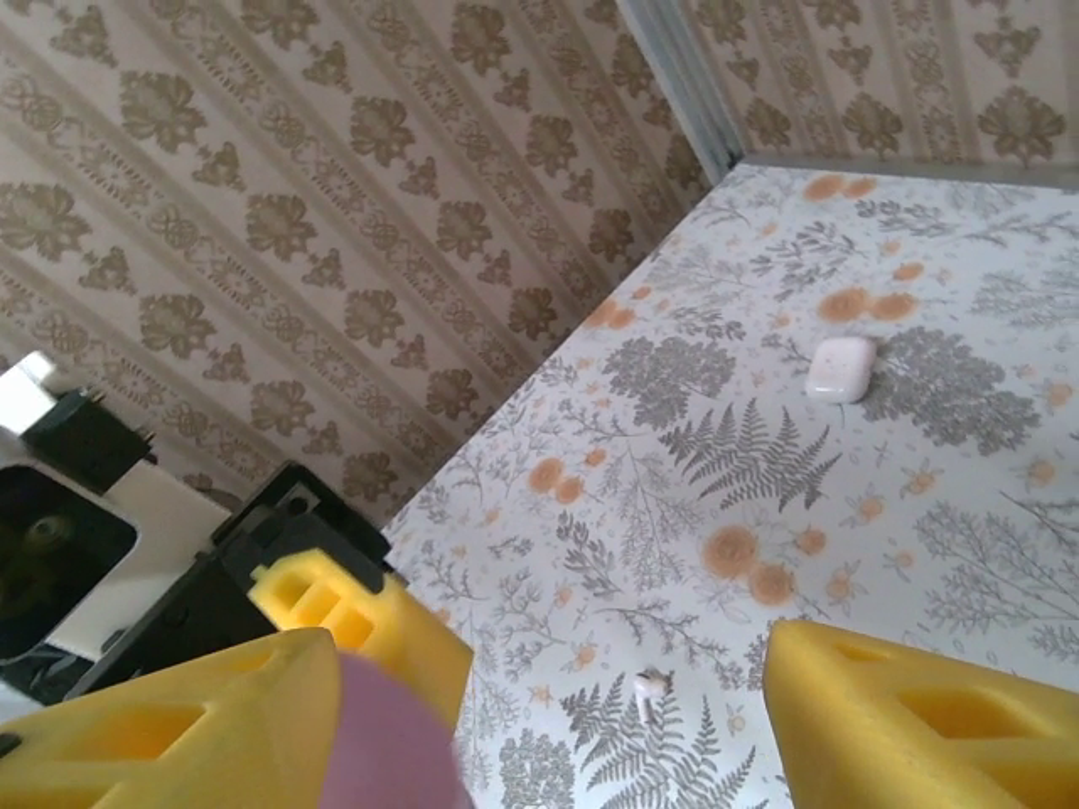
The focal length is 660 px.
Measuring x from the photo's centre, increasing to the right, is the small white case at (838,366)'s horizontal error positive or negative?
Answer:
Positive.
If the small white case at (838,366) were shoved to the right across the picture, would it head toward the middle or the edge?
Answer:
The edge.
